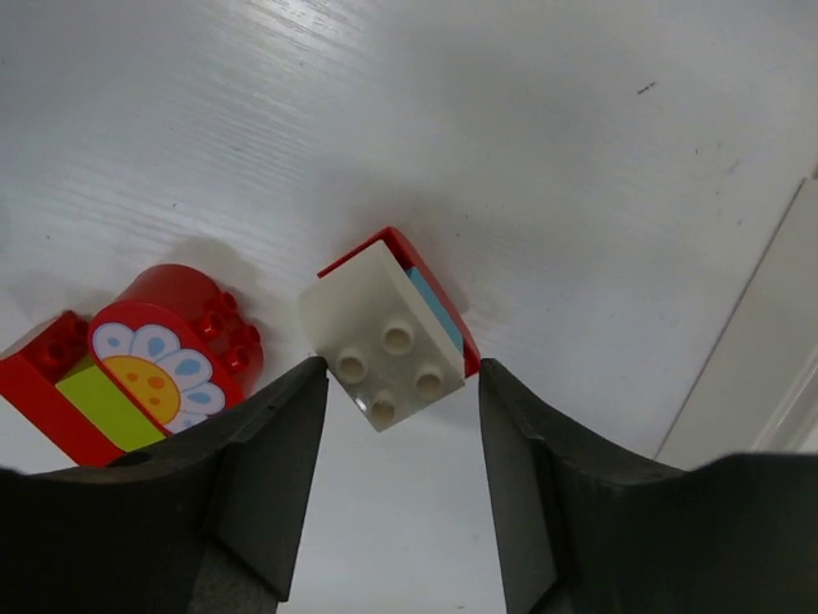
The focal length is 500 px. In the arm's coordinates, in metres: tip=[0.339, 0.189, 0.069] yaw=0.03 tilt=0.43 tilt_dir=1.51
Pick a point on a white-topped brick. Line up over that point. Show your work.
White-topped brick: at (389, 337)
Where the gripper would land: (400, 367)
Gap right in the picture: about -0.004 m
Gap up in the picture: about 0.012 m
Picture right, in the arm's axes = (cos(yaw), sin(yaw)) = (cos(0.03), sin(0.03)) = (1.000, 0.030)
Picture up, in the arm's axes = (-sin(yaw), cos(yaw)) = (-0.030, 1.000)
Move = gap right * picture right + gap up * picture up = -0.004 * (1.000, 0.030) + 0.012 * (-0.030, 1.000) = (-0.004, 0.012) m
Goal = tip + move = (0.339, 0.189) + (-0.004, 0.012) = (0.335, 0.201) m
Distance to move = sqrt((-0.004)^2 + 0.012^2) = 0.013 m
Lined up before the move (within 0.02 m)? 0.013 < 0.02, so yes
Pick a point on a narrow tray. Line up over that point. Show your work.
Narrow tray: at (796, 346)
Where the gripper would land: (400, 367)
Gap right in the picture: about 0.138 m
Gap up in the picture: about -0.006 m, ignoring height (the point only appears above the landing spot because of the viewpoint)
Picture right, in the arm's axes = (cos(yaw), sin(yaw)) = (cos(0.03), sin(0.03)) = (1.000, 0.030)
Picture up, in the arm's axes = (-sin(yaw), cos(yaw)) = (-0.030, 1.000)
Move = gap right * picture right + gap up * picture up = 0.138 * (1.000, 0.030) + (-0.006) * (-0.030, 1.000) = (0.138, -0.002) m
Goal = tip + move = (0.339, 0.189) + (0.138, -0.002) = (0.477, 0.187) m
Distance to move = sqrt(0.138^2 + (-0.002)^2) = 0.138 m
Lined up before the move (within 0.02 m)? 0.138 >= 0.02, so no
